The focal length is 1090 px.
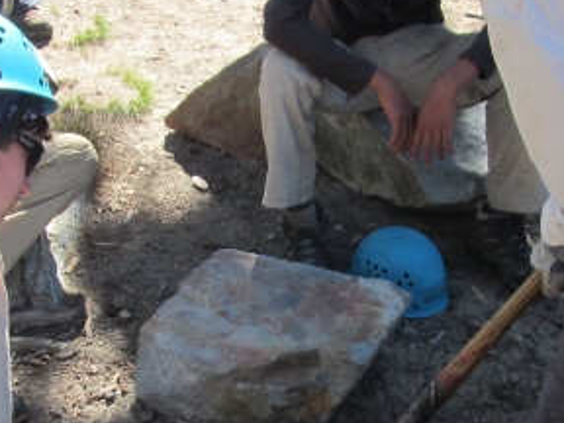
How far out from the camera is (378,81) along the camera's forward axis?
3443 millimetres

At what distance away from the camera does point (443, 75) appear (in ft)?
11.2

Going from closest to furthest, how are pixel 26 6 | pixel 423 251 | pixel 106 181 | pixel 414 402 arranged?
1. pixel 414 402
2. pixel 423 251
3. pixel 106 181
4. pixel 26 6

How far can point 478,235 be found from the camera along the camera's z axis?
144 inches

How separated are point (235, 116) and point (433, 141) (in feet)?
3.21

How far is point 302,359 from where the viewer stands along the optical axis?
3.17 m

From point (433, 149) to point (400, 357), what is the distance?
0.67 metres

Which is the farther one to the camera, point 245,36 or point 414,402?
point 245,36

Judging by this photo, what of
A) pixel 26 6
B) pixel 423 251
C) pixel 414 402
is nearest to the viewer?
pixel 414 402

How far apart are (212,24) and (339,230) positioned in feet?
5.37

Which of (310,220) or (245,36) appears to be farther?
(245,36)

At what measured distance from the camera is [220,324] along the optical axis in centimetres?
327

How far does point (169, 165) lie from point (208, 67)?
758 mm

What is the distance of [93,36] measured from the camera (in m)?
4.99

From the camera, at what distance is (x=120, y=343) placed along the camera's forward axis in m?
3.49

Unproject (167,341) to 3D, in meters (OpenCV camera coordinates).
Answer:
(-0.34, 0.38, 3.23)

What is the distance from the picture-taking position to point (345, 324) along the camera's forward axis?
3227 millimetres

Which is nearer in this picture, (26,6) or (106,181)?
(106,181)

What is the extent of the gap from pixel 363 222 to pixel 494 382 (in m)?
0.88

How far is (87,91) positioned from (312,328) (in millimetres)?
1905

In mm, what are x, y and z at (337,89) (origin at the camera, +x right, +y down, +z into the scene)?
(186, -407, 3586)

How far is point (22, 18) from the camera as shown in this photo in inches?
196

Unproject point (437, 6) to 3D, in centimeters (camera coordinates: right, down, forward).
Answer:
(56, -73, 385)
